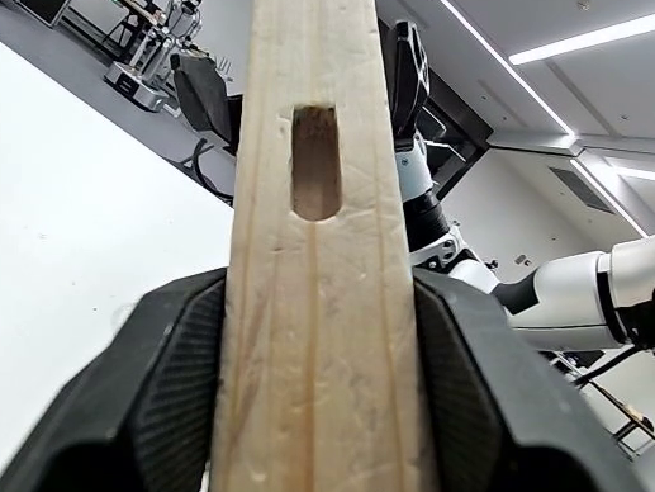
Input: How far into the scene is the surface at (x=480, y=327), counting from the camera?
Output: 0.06 meters
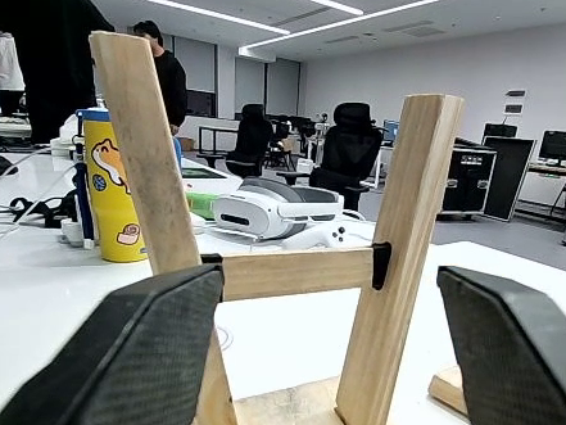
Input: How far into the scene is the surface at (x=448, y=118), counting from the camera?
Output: 0.21 meters
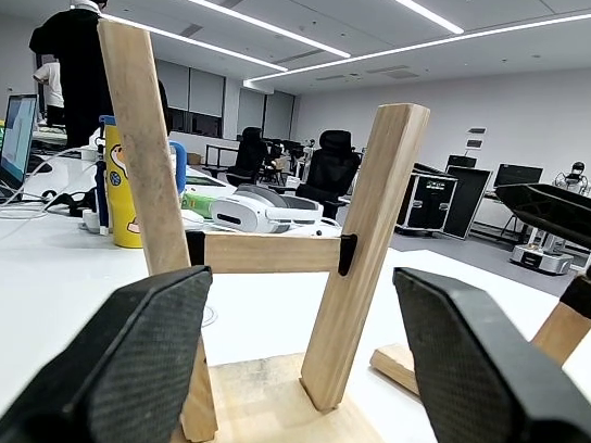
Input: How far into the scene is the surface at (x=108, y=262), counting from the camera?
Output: 0.49 meters
